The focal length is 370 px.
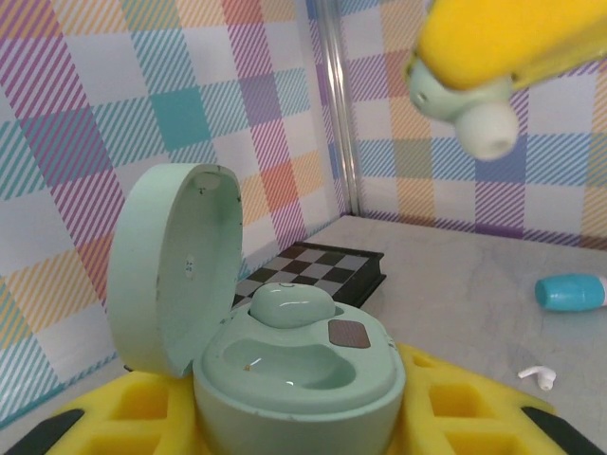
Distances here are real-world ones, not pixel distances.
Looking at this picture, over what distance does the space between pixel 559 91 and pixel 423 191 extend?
0.305 metres

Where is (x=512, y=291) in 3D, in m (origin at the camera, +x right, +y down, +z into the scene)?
(0.297, 0.087, 0.512)

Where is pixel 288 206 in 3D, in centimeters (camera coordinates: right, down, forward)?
(-2.0, -4.9, 80.8)

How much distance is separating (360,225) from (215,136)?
366 mm

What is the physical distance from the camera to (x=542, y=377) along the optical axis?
0.362m

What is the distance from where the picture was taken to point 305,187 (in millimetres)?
839

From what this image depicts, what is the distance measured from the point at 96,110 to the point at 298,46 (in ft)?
1.434

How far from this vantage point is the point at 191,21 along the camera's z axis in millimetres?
598

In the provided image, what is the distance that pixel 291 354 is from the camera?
0.072 meters

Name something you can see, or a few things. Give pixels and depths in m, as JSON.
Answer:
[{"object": "open charging case", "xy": [285, 370], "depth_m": 0.071}]

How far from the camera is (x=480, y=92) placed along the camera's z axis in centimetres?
7.3

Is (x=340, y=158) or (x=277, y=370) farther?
(x=340, y=158)

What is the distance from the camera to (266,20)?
2.311ft

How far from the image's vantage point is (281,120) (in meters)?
0.764

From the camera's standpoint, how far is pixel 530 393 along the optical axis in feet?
1.184

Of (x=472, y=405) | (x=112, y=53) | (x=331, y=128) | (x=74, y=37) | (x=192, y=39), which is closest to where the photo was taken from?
(x=472, y=405)

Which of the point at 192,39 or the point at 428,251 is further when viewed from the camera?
the point at 428,251

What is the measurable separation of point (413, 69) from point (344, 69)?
2.660ft
